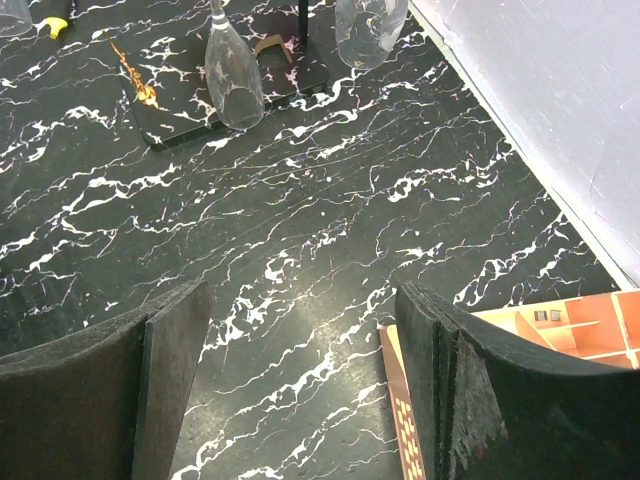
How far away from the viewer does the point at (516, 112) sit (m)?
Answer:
I'd estimate 0.555 m.
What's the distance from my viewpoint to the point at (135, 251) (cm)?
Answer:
Its depth is about 48.6 cm.
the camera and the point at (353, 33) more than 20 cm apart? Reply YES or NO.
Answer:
YES
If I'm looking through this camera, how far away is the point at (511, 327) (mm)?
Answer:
That's 469 mm.
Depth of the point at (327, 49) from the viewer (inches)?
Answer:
About 22.5 in.
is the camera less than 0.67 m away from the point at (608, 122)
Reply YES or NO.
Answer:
YES
